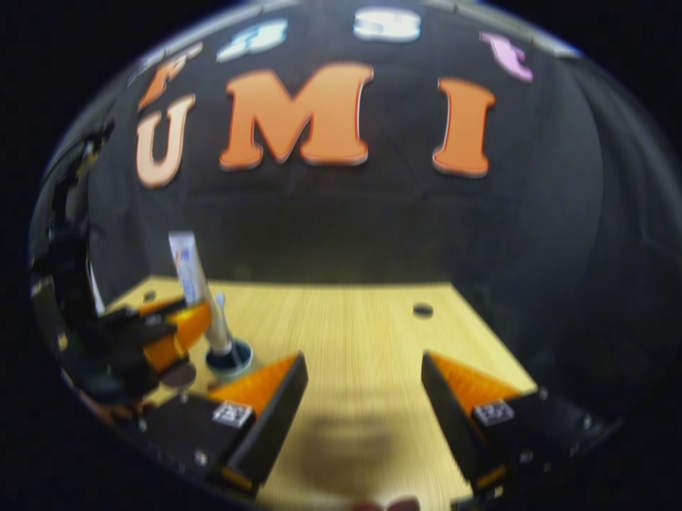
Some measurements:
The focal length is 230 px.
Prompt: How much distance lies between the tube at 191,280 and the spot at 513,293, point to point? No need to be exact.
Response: about 80 cm

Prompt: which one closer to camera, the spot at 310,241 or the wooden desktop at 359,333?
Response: the wooden desktop at 359,333

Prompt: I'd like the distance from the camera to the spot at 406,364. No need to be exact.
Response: about 34 cm

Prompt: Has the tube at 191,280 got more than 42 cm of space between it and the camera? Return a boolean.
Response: false

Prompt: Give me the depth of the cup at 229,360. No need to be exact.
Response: about 28 cm

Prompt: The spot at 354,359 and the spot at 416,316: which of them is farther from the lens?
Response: the spot at 416,316

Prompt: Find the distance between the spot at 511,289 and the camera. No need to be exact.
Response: about 57 cm

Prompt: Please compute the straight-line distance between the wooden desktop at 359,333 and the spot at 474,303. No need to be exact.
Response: about 43 cm

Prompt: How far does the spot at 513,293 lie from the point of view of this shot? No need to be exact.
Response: about 56 cm

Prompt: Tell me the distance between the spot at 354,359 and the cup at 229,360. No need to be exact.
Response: about 21 cm

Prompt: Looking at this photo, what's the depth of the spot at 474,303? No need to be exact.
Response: about 63 cm

